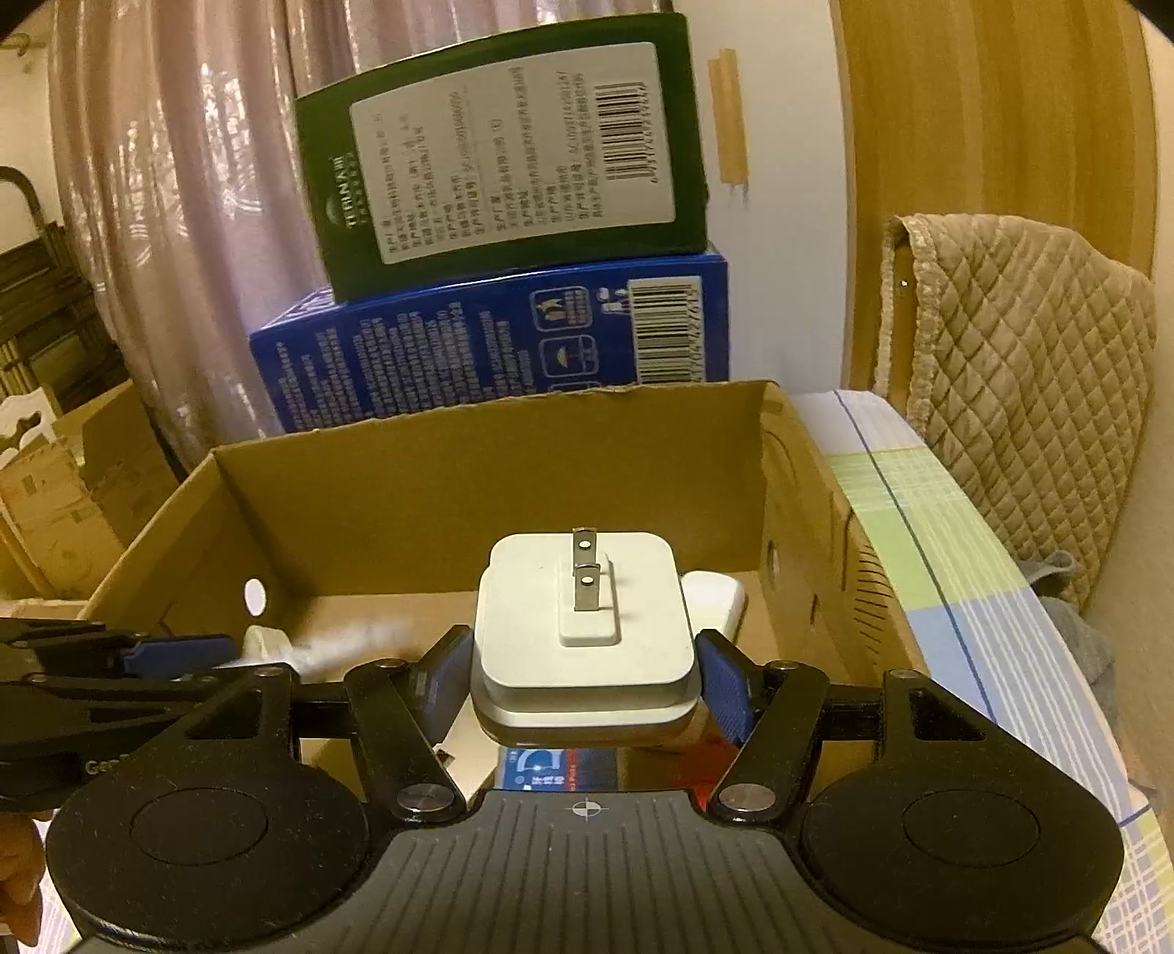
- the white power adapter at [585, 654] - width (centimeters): 5
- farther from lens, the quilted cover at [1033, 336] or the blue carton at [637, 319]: quilted cover
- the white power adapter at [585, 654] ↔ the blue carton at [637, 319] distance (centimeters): 19
